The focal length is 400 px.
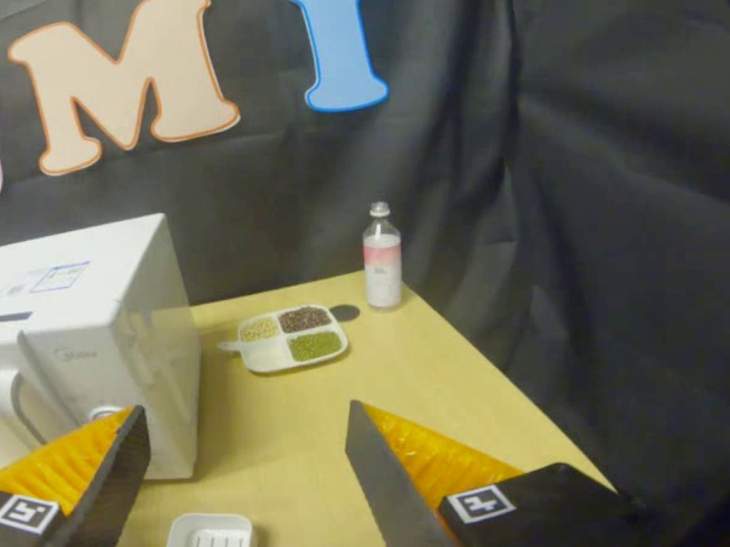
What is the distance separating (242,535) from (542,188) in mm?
849

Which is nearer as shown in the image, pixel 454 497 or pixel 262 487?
pixel 454 497

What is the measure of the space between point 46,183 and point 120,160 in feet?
0.498

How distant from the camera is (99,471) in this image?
0.247ft

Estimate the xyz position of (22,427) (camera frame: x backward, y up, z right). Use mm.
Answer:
(-193, -151, -253)

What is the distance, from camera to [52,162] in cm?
46.9

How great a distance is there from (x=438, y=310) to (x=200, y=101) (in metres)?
0.724

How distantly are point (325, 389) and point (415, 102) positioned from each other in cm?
57.5

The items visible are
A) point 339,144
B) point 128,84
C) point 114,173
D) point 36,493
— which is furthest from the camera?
point 339,144

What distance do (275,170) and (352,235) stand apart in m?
0.206

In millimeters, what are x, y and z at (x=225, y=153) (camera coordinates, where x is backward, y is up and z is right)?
(-586, 229, -223)

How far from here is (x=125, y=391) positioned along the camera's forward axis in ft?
0.802

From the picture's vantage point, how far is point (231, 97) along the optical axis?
1.789ft

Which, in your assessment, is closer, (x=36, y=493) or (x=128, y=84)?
(x=36, y=493)

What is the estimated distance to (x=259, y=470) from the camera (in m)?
0.358

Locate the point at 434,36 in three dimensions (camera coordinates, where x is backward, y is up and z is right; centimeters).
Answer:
(-60.9, 49.4, 17.6)

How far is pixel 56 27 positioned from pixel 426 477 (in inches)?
30.28

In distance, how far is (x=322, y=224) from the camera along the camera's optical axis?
0.717 m

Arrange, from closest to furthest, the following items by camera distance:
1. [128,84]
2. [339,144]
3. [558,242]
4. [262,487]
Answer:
1. [262,487]
2. [128,84]
3. [339,144]
4. [558,242]

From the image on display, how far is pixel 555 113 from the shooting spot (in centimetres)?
66.8

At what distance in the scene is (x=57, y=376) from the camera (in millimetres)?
220

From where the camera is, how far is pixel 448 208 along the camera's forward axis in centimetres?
80.8

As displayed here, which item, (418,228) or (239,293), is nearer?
(239,293)
